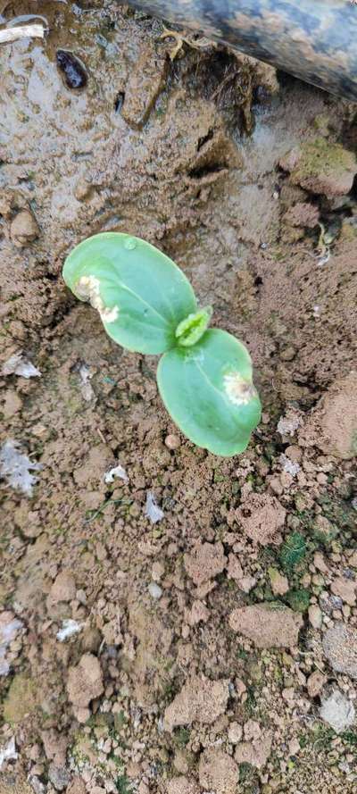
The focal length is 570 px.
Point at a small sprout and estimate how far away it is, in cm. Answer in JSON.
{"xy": [170, 332], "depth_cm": 15.5}
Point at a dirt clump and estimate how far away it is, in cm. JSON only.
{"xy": [267, 624], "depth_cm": 17.7}
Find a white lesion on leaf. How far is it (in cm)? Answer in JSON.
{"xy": [95, 297], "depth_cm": 15.0}
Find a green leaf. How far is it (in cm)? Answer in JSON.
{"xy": [131, 290], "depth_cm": 15.2}
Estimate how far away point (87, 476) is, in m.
0.202
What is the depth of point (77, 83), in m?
0.182
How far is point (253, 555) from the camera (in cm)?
18.8
